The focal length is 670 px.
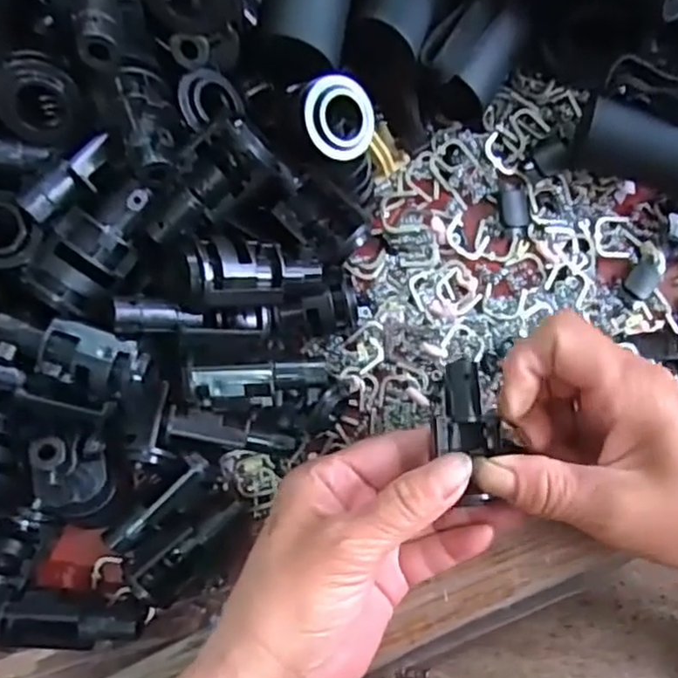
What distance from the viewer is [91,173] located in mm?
265

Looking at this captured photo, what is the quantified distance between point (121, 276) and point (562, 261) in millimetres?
182

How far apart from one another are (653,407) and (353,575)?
4.48 inches

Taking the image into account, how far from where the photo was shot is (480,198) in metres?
0.31

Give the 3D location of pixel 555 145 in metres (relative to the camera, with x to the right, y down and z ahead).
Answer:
(0.100, -0.086, 0.311)

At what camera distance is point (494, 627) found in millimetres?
282

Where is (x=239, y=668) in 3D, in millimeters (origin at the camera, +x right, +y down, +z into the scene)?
(-32, 107, 213)

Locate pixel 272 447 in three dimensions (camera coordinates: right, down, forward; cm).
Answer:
(-2.7, 4.7, 29.3)

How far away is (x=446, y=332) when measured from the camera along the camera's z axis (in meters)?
0.30

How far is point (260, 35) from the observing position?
275 mm

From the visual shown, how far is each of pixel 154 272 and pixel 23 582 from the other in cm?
13.7

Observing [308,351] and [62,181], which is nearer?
[62,181]

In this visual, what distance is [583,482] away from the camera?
8.52 inches

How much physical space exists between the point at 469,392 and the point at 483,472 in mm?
32

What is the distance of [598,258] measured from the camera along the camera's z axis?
0.995ft

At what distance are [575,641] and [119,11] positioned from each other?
0.29 m

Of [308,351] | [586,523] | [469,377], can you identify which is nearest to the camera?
[586,523]

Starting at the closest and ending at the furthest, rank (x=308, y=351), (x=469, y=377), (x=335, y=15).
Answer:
(x=469, y=377)
(x=335, y=15)
(x=308, y=351)

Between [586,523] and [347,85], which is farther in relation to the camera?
[347,85]

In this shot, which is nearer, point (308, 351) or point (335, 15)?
point (335, 15)

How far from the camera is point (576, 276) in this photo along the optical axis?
0.30 m

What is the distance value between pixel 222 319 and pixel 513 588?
167 mm

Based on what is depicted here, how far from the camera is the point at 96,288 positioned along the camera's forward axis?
26.1 centimetres
